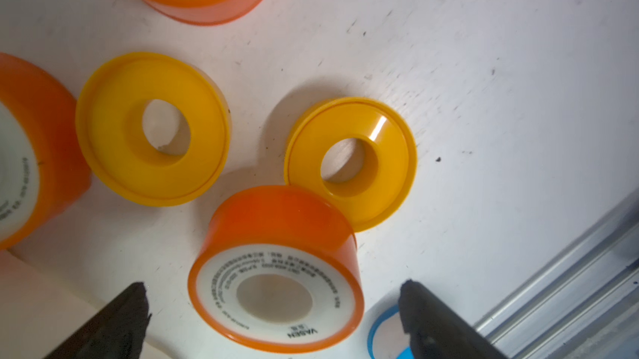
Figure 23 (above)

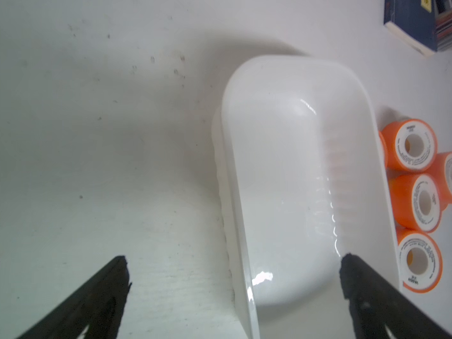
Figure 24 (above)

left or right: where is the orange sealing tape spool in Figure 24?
Right.
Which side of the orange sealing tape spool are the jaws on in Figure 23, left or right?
Right.
